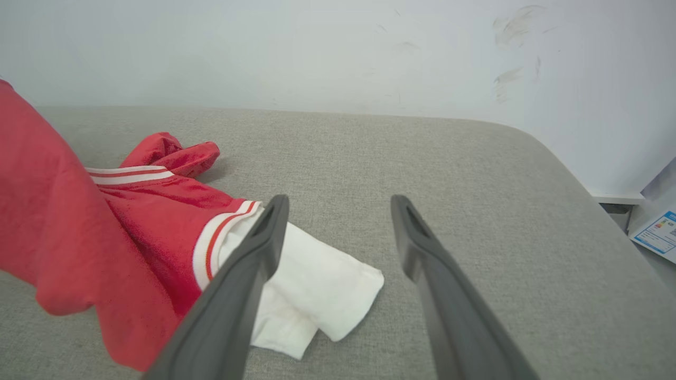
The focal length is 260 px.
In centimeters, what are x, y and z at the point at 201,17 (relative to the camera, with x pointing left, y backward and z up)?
(25.4, -47.0, 31.8)

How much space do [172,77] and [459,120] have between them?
0.589 metres

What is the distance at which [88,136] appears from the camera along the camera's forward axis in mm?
334

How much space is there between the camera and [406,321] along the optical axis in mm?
178

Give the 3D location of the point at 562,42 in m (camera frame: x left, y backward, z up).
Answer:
(-0.418, -0.455, 0.268)

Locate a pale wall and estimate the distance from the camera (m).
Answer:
[264,48], 0.500 m

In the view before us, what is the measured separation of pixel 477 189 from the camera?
281 millimetres

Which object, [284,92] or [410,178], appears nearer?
[410,178]

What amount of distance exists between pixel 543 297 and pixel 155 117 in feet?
1.679

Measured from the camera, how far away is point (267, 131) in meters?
0.351

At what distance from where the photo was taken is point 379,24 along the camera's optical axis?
461 mm

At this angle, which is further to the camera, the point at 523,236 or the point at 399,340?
the point at 523,236

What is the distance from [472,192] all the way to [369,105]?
1.146 feet

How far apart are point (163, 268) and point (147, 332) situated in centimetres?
4.1

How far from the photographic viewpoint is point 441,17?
0.447 metres

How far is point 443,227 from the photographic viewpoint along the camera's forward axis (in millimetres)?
239

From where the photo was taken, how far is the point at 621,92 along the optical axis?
0.505m

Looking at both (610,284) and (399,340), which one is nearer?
(399,340)
